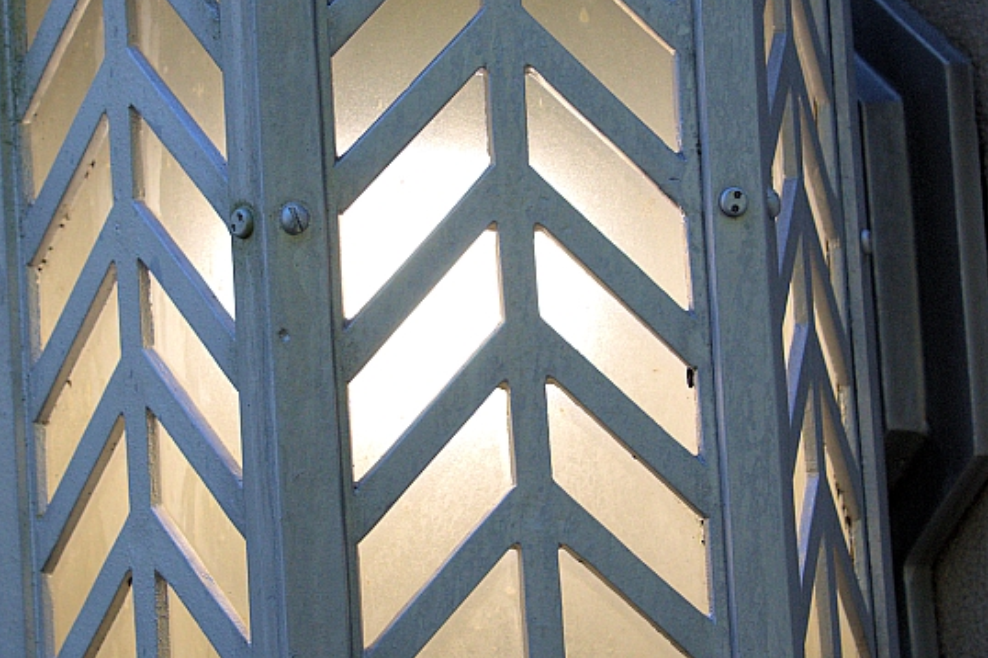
> i need the depth for the diagonal metal strip at (439, 598)
approximately 34.0 in
> Longest visible extent of the frosted glass panel at (436, 515)?
approximately 3.0 in
